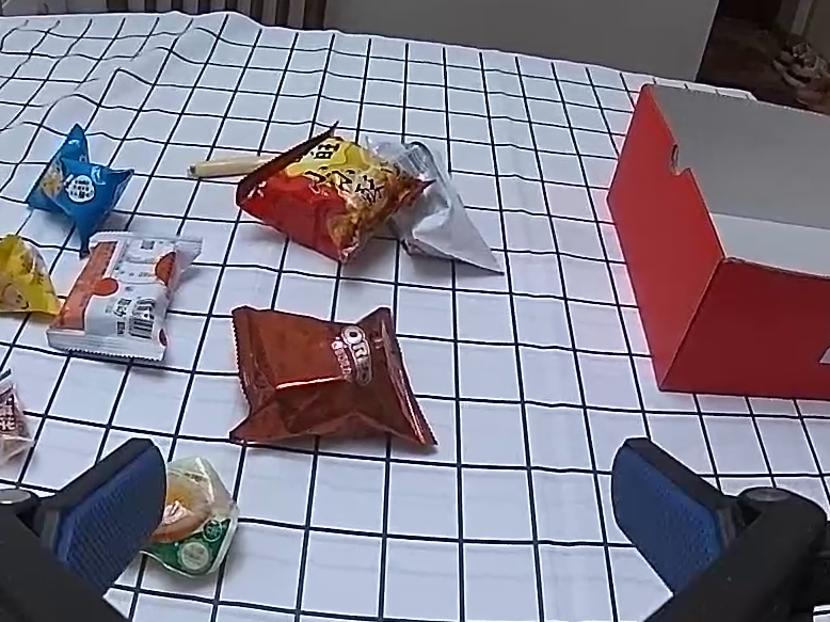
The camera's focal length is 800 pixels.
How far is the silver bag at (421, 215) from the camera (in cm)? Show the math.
Real span: about 5.2 cm
Endpoints: (394, 231), (458, 195)
Span in pixels = sqrt((458 - 394)^2 + (231 - 195)^2) = 73 px
Distance from the camera = focal length * real span / span in pixels = 800 * 5.2 / 73 = 57.0 cm
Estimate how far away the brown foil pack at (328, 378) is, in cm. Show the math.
Real span: about 9.2 cm
Endpoints: (239, 378), (408, 378)
Span in pixels = 408 - 239 = 169 px
Distance from the camera = focal length * real span / span in pixels = 800 * 9.2 / 169 = 43.6 cm
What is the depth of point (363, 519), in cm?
39.4
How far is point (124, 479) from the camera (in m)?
0.120
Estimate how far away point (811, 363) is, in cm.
46.0
